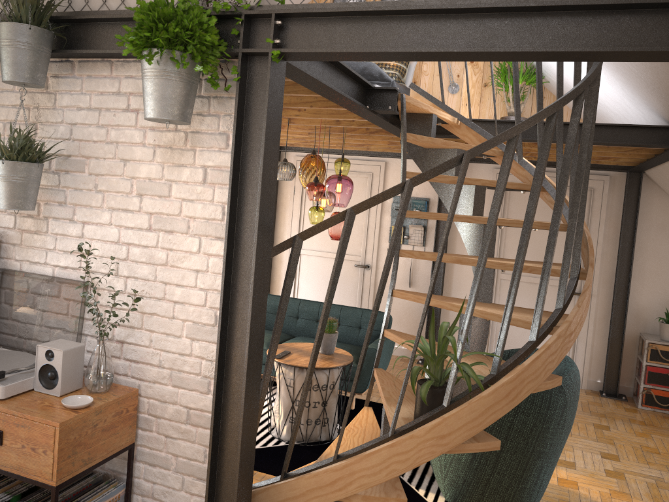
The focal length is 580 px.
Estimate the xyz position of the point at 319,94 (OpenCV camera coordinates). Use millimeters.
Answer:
(-78, -670, 2942)

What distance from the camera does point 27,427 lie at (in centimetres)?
209

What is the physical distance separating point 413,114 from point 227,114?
1853mm

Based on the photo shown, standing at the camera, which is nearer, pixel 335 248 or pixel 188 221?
pixel 188 221

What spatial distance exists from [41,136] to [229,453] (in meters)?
1.63

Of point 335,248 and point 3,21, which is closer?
point 3,21

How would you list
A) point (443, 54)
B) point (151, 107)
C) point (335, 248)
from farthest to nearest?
point (335, 248) → point (151, 107) → point (443, 54)

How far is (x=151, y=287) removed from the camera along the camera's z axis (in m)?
2.45

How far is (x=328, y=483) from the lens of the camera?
232 cm

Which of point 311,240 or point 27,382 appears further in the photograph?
point 311,240

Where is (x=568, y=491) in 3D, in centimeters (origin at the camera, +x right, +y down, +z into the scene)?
(157, 178, 389)

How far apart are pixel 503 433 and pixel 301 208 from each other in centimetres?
448

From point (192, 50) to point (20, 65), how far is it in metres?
0.81

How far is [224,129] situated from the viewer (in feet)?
7.59

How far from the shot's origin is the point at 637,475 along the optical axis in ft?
13.9

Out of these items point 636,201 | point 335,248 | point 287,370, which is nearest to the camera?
point 287,370

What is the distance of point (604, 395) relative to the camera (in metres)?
6.02

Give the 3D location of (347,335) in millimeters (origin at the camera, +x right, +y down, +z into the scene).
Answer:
(129, 1055, 5591)

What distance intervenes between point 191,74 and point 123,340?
3.86 ft

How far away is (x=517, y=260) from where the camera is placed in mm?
2472

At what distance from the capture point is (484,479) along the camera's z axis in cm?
338

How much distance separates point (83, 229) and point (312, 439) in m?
2.50

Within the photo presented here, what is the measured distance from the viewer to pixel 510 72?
225 inches
